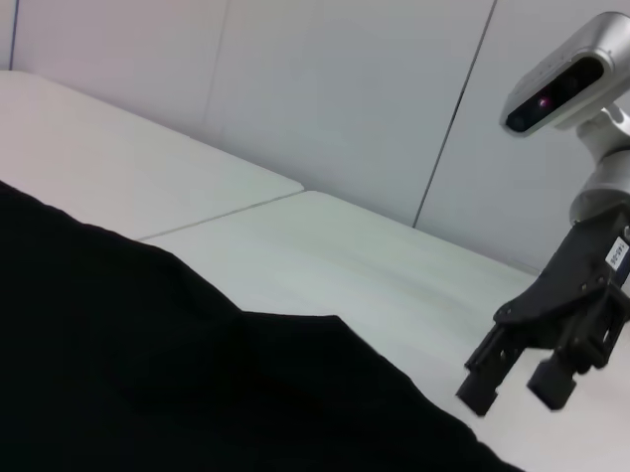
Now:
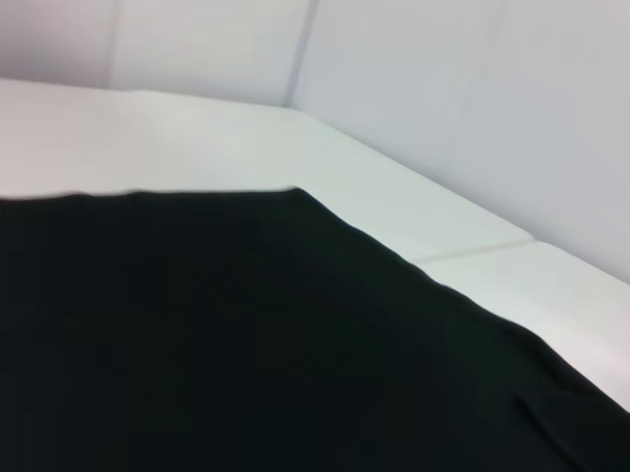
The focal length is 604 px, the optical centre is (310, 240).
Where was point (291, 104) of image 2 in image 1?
[14, 65]
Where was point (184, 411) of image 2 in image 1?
out of view
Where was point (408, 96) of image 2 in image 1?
[150, 44]
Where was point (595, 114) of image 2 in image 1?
[345, 49]
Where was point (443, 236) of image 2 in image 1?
[201, 199]
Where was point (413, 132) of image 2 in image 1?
[163, 85]
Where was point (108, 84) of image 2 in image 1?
out of view
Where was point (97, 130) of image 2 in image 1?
out of view
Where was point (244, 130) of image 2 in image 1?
out of view
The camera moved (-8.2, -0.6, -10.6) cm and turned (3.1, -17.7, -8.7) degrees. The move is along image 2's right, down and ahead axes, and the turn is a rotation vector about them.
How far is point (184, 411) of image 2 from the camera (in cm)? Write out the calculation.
Match in image 1: out of view, so can't triangulate
Estimated depth ≈ 37.1 cm
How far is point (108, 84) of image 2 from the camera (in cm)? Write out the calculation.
Match in image 1: out of view, so can't triangulate
Estimated depth ≈ 102.1 cm
